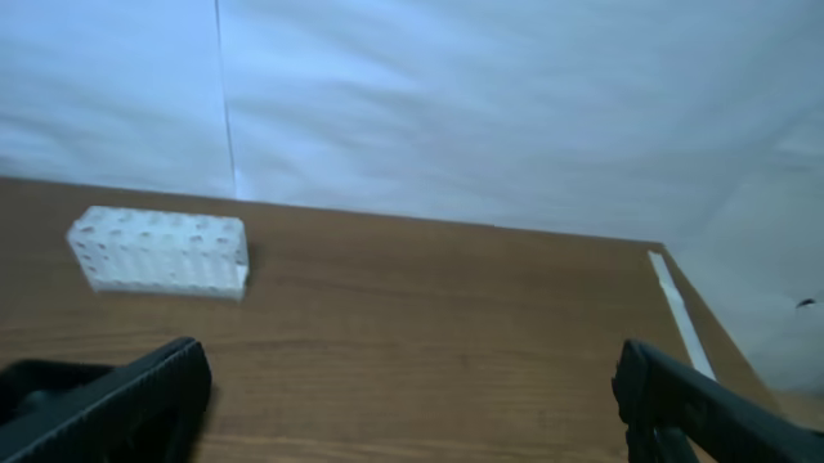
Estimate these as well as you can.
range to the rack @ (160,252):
492 millimeters
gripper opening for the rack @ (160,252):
105 millimeters
